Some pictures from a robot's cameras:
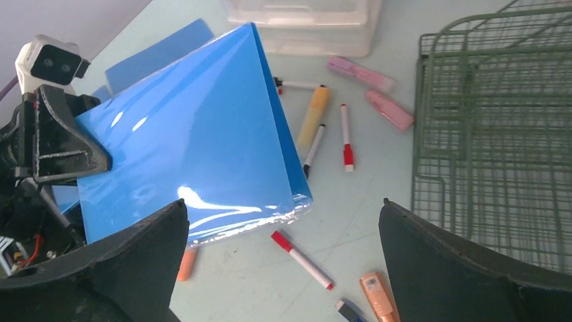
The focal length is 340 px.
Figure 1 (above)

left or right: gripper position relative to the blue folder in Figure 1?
Right.
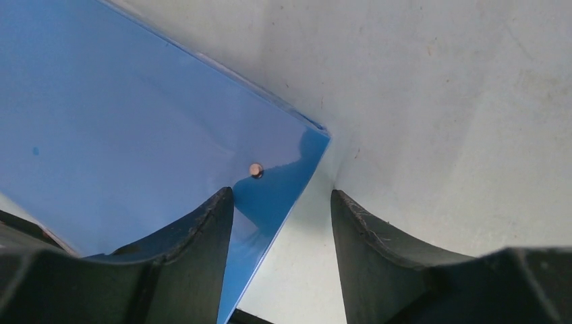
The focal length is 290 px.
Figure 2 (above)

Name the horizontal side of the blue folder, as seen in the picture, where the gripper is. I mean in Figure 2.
Right.
